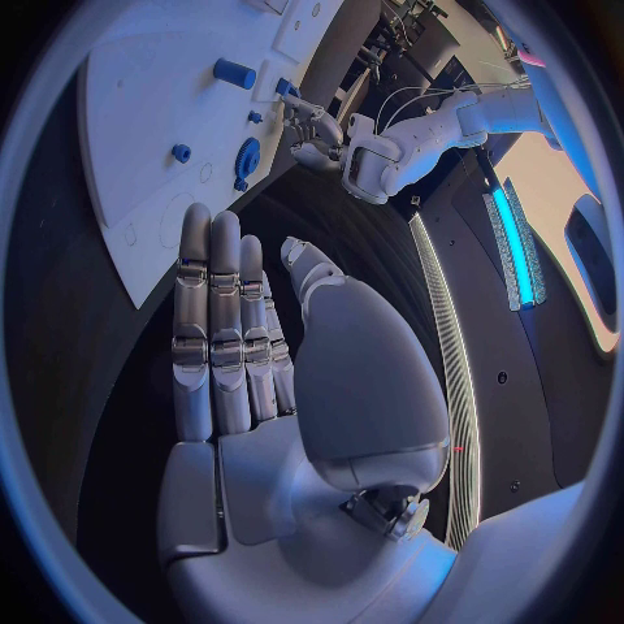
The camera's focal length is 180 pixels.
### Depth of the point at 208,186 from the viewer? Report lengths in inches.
Its depth is about 7.8 inches.

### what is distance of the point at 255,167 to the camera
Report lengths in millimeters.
The depth is 264 millimeters.

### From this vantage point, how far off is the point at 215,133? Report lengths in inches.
I'd estimate 5.8 inches.

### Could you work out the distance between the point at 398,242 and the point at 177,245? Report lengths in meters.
Close to 2.077 meters.

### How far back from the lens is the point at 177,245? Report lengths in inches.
Maybe 7.7 inches.

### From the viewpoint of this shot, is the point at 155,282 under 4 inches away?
no

